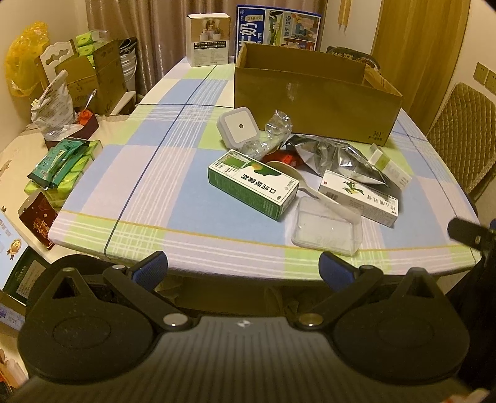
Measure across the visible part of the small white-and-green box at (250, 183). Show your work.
True size ≈ 6.0 cm
Opposite edges: (241, 201), (261, 162)
Apparent size = √((261 − 241)² + (201 − 162)²) = 44 px
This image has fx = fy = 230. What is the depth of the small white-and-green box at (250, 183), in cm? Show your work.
Depth = focal length × true size ÷ apparent size = 230 × 6.0 ÷ 44 = 31.4 cm
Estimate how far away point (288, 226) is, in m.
0.281
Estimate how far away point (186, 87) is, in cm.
55.4
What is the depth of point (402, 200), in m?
0.322
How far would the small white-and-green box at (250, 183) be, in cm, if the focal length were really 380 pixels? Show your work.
Depth = focal length × true size ÷ apparent size = 380 × 6.0 ÷ 44 = 51.8 cm
